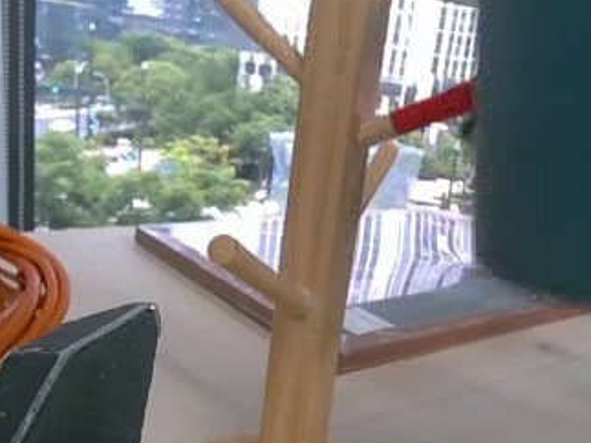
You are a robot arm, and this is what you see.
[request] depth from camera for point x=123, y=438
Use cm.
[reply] 8.6
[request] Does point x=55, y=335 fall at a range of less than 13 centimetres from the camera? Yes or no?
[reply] Yes.
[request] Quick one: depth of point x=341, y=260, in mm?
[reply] 249
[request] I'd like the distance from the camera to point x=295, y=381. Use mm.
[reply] 261
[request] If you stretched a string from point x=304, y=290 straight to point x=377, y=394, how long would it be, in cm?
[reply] 19.9
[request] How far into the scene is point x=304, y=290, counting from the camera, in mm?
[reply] 248
